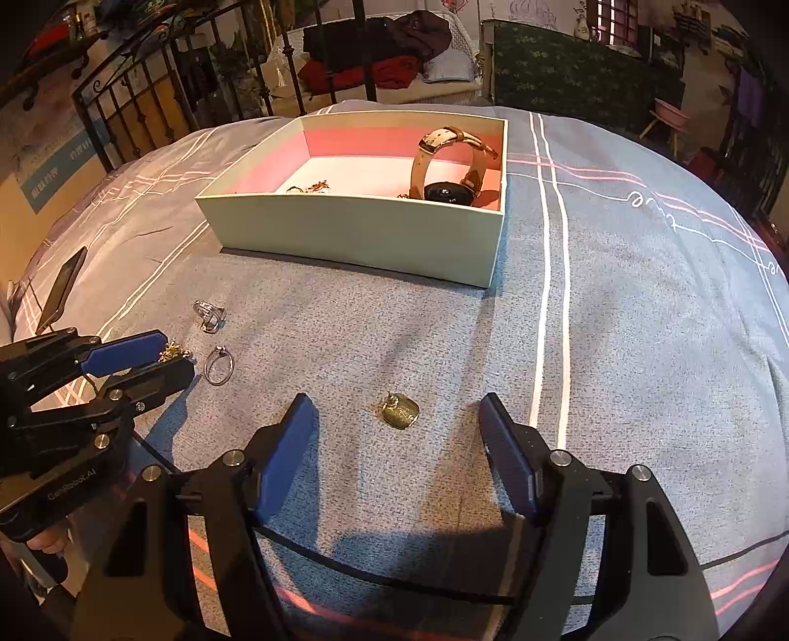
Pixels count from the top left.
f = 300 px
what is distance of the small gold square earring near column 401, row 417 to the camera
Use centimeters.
About 11.7 cm
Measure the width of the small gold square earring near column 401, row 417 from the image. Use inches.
About 0.6 in
